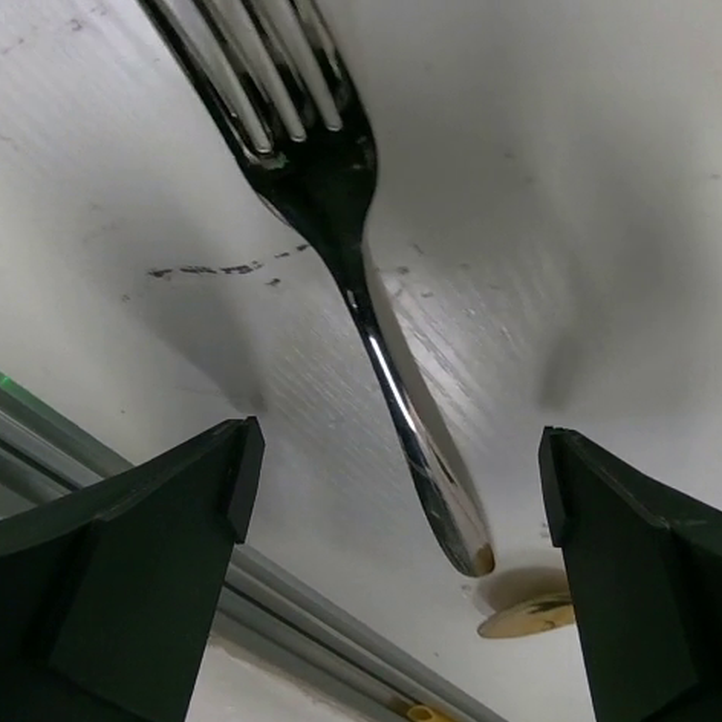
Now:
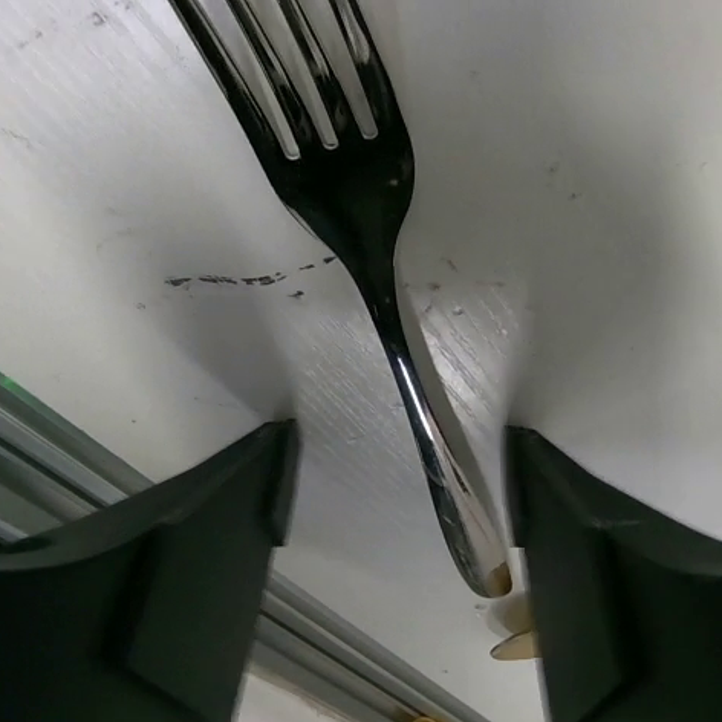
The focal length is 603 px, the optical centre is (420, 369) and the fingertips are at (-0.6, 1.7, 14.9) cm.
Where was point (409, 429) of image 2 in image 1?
[387, 412]
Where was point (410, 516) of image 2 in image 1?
[393, 497]
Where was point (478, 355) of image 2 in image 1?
[448, 336]
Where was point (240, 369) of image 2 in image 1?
[220, 357]
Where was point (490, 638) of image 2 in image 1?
[476, 617]
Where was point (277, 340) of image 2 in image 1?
[256, 327]
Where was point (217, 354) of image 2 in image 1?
[198, 343]
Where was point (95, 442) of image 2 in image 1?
[85, 433]
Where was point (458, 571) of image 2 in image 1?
[444, 553]
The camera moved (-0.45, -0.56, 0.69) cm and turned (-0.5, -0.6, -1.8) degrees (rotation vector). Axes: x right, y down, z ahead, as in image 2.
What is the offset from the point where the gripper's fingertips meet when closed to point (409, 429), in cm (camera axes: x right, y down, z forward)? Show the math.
Same point in image 1: (387, 412)
Lens distortion: small
Corrected for the turn = (387, 412) rotated by (0.5, 0.6, 1.8) degrees = (392, 406)
Shift in y = 406 - 429 = -23 px
Pixels from centre = 406 - 369 = 37 px
Depth = (focal length * move down - pixels from centre * move ahead) / shift = (603 * (-0.56) - 37 * 0.69) / (-23) = (-337.68 - 25.53) / (-23) = -363.21 / (-23) = 15.8 cm
Right of the camera = (x - centre x) * depth / focal length = (409 - 420) * 15.8 / 603 = -0.3 cm
Down from the camera = (y - centre y) * depth / focal length = (429 - 369) * 15.8 / 603 = 1.6 cm
Offset = (right, down, depth) - fingertips = (-0.3, 1.6, 15.8) - (-0.6, 1.7, 14.9) = (0.3, -0.1, 0.9) cm
Between the fingers? maybe
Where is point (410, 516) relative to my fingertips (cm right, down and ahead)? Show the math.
Same point in image 1: (393, 497)
Lens distortion: small
Corrected for the turn = (393, 497) rotated by (0.5, 0.6, 1.8) degrees = (395, 491)
Shift in y = 491 - 516 = -25 px
Pixels from centre = 491 - 369 = 122 px
Depth = (focal length * move down - pixels from centre * move ahead) / shift = (603 * (-0.56) - 122 * 0.69) / (-25) = (-337.68 - 84.18) / (-25) = -421.86 / (-25) = 16.9 cm
Right of the camera = (x - centre x) * depth / focal length = (410 - 420) * 16.9 / 603 = -0.3 cm
Down from the camera = (y - centre y) * depth / focal length = (516 - 369) * 16.9 / 603 = 4.1 cm
Offset = (right, down, depth) - fingertips = (-0.3, 4.1, 16.9) - (-0.6, 1.7, 14.9) = (0.3, 2.4, 2.0) cm
Between the fingers? no
